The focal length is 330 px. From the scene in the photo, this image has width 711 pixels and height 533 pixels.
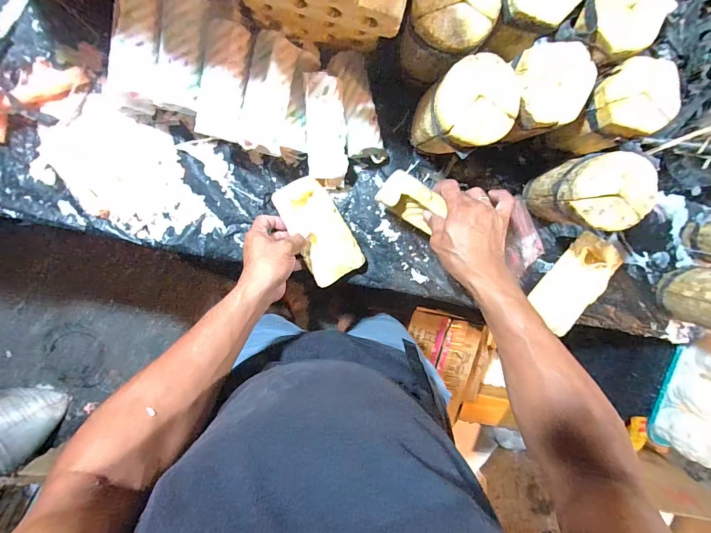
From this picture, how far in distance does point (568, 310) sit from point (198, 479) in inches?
22.16

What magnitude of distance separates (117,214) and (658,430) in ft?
3.380

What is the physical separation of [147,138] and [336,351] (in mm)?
428

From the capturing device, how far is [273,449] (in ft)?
0.774

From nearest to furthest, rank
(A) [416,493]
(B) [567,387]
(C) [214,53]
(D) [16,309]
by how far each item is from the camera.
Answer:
(A) [416,493] < (B) [567,387] < (C) [214,53] < (D) [16,309]

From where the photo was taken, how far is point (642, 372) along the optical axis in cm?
63.9

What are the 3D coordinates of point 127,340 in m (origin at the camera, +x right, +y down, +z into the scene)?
(-0.892, 0.290, 1.307)

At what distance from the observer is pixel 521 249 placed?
52.3 cm

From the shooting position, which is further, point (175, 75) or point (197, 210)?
point (197, 210)

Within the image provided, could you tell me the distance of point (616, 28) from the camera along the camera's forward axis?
36.3cm

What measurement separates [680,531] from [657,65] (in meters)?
1.451

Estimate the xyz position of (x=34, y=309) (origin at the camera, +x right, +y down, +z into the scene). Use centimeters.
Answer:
(-117.5, 15.7, 122.3)

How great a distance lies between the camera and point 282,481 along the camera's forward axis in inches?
8.42

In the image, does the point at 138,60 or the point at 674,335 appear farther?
the point at 674,335

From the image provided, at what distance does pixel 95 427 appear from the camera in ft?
0.963

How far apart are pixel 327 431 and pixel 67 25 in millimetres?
662

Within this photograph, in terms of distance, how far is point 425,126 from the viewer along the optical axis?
427mm

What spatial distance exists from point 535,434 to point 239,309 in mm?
357

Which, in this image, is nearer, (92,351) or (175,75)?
(175,75)

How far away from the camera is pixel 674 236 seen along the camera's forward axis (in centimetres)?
54.8

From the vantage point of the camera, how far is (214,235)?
53.0 centimetres

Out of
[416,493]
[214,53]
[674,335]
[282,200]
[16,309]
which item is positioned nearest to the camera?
[416,493]

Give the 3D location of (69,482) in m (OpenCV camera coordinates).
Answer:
(-0.223, 0.168, 0.260)
